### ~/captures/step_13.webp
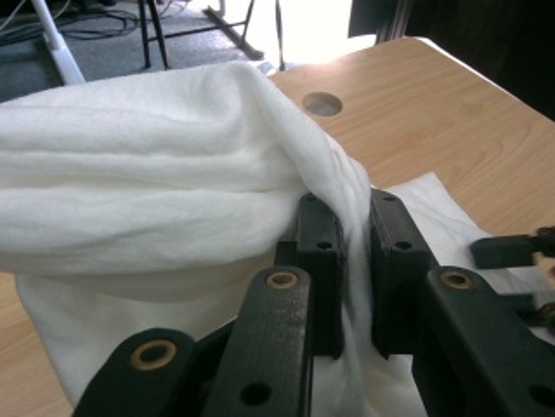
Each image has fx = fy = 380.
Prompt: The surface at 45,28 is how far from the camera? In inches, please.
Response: 60.8 inches

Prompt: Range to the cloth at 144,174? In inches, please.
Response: 4.2 inches

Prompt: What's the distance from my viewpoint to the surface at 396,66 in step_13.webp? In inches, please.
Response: 20.7 inches

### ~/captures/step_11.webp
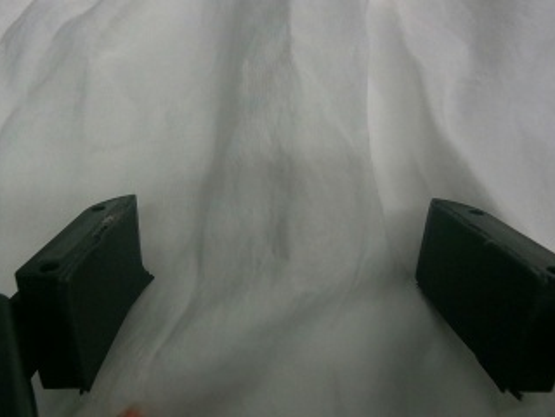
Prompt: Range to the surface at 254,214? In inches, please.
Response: 4.1 inches

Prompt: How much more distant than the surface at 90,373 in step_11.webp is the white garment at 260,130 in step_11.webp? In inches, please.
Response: 1.8 inches

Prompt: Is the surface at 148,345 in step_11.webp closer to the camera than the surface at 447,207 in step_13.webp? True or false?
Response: True

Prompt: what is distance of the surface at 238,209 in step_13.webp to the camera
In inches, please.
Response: 4.2 inches

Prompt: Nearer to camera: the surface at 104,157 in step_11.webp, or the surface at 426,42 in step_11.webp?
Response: The surface at 104,157 in step_11.webp

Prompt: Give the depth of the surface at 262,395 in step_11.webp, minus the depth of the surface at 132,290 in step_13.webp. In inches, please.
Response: -1.2 inches

